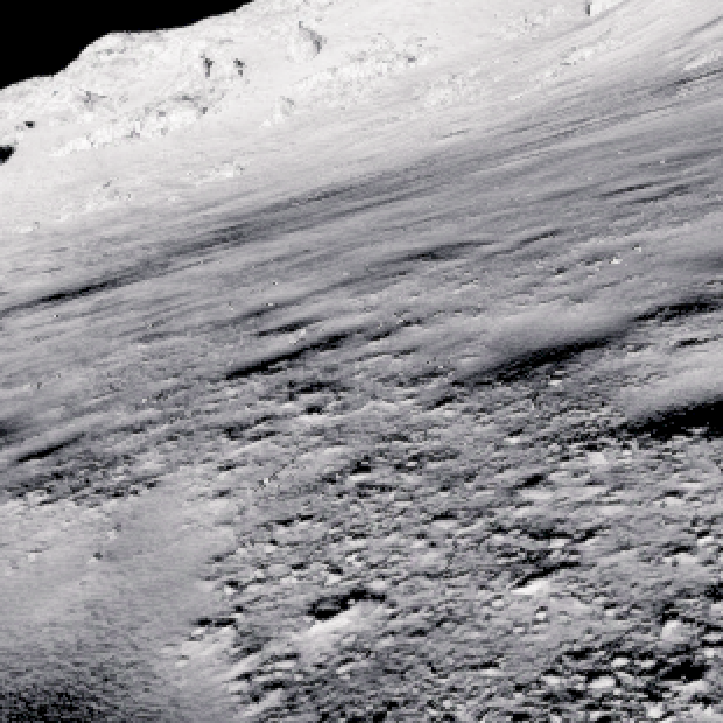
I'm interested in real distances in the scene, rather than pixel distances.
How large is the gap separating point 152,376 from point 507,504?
4.13 m

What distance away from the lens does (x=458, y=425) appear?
10.5 feet

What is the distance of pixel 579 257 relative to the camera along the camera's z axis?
17.2 feet

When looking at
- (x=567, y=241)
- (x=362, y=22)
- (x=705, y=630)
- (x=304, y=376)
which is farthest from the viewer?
(x=362, y=22)

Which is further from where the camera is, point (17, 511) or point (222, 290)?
point (222, 290)

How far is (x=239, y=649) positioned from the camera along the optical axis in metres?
2.30

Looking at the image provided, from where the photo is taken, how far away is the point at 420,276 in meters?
6.44

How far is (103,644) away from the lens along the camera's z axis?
2.57 metres

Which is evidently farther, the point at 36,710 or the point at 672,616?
the point at 36,710

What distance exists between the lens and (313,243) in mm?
11775

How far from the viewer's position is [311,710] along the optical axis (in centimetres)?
197

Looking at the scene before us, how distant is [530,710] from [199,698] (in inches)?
35.4

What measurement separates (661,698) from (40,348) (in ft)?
32.6

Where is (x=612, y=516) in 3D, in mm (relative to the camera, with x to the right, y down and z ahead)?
(751, 444, 2255)

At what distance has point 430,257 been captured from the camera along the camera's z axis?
7.16 meters

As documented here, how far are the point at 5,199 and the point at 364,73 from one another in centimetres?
2529

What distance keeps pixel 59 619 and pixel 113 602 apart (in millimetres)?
184

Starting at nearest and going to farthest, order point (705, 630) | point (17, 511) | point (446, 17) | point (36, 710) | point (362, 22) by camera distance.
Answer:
point (705, 630) → point (36, 710) → point (17, 511) → point (446, 17) → point (362, 22)

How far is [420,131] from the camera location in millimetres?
35264

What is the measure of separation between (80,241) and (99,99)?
2913cm

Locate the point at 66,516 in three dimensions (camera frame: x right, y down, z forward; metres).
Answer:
(-1.30, 0.65, 3.68)

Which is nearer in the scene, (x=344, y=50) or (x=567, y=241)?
(x=567, y=241)

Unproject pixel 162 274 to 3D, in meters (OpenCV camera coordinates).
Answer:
(-3.96, -1.88, 15.46)
